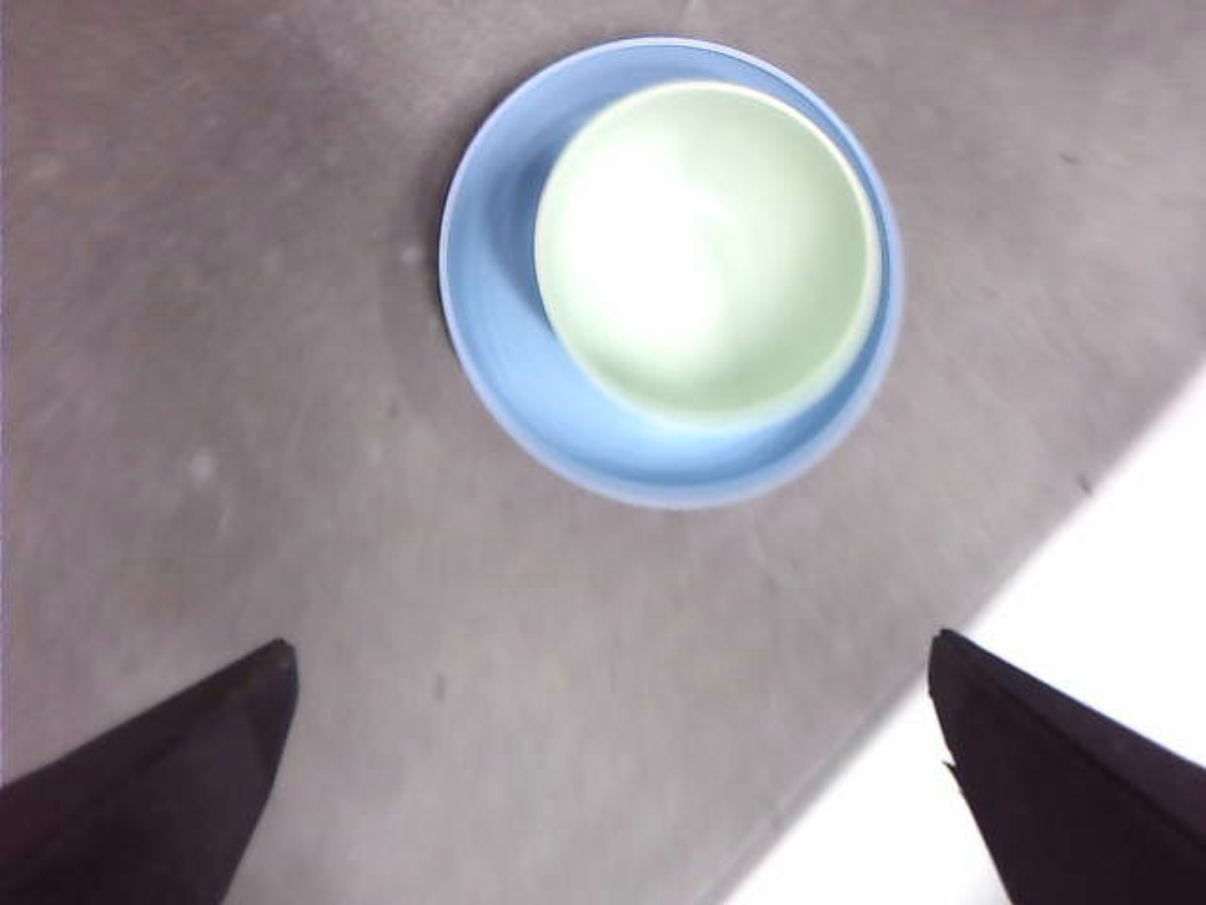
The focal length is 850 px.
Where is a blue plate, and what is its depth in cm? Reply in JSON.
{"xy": [630, 457], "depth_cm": 37.7}
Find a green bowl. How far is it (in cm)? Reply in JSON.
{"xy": [709, 236], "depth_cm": 39.4}
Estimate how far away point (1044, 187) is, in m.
0.42
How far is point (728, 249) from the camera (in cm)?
39.4
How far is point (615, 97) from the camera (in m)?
0.38
